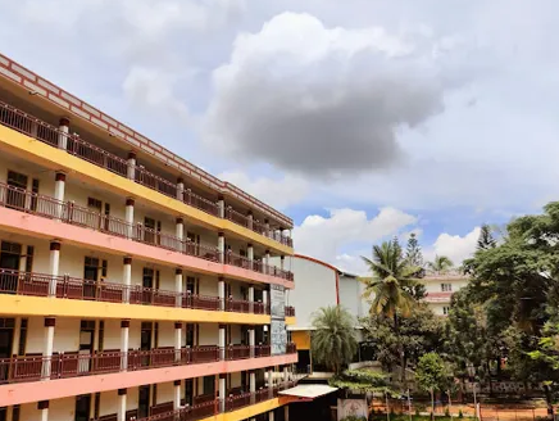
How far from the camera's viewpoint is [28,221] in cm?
1321

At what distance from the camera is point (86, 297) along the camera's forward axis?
15804mm

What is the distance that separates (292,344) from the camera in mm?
29317

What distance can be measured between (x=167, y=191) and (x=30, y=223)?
25.5ft

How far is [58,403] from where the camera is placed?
604 inches

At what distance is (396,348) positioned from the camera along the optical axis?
117 feet

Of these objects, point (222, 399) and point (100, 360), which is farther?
point (222, 399)

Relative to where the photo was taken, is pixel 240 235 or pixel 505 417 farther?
pixel 505 417

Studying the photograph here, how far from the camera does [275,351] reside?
2636 cm

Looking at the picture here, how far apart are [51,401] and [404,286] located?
24.9 meters

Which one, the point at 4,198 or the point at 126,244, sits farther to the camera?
the point at 126,244

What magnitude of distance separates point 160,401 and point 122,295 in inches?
217

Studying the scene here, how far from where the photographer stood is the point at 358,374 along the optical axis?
3184 centimetres

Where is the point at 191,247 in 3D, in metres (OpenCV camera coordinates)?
(-3.84, 1.60, 22.56)

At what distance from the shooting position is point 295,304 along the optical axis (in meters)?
39.2

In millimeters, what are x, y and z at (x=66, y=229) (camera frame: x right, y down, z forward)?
(-5940, 518, 14341)

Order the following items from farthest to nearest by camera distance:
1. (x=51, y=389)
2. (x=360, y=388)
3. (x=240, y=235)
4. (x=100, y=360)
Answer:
(x=360, y=388) > (x=240, y=235) > (x=100, y=360) > (x=51, y=389)

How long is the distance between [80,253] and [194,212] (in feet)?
17.9

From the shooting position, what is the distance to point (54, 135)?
15.3m

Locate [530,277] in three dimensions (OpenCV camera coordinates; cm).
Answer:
(1407, 378, 2896)

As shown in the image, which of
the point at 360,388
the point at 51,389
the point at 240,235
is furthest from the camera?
the point at 360,388

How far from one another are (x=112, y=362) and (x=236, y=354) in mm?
7852

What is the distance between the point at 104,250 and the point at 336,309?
2024cm
